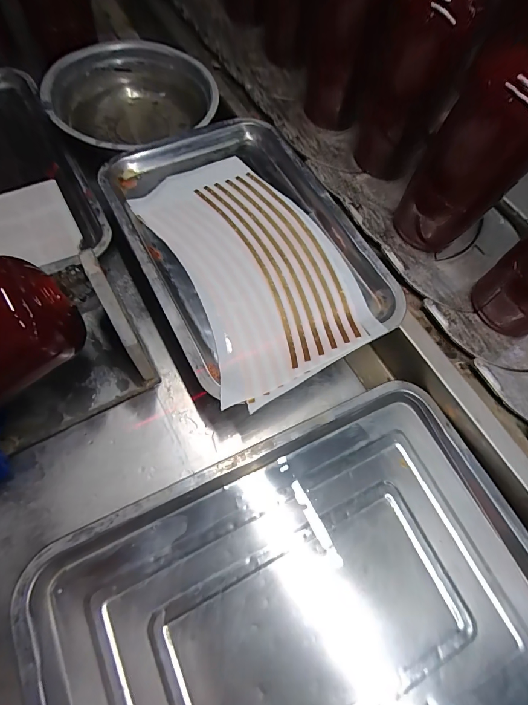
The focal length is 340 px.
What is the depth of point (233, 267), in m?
0.319
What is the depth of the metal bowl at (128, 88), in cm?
44.0
